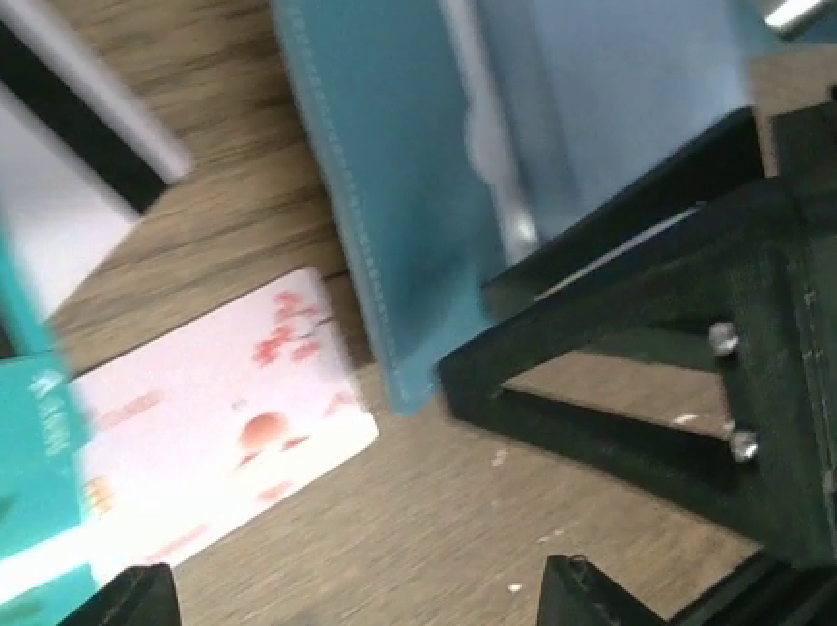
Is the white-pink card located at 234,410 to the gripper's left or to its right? left
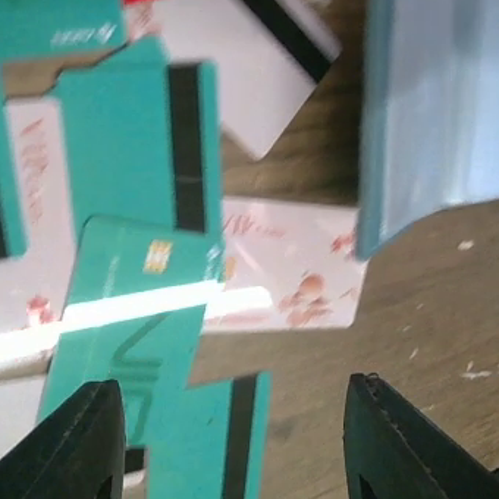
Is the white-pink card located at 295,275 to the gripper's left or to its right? right
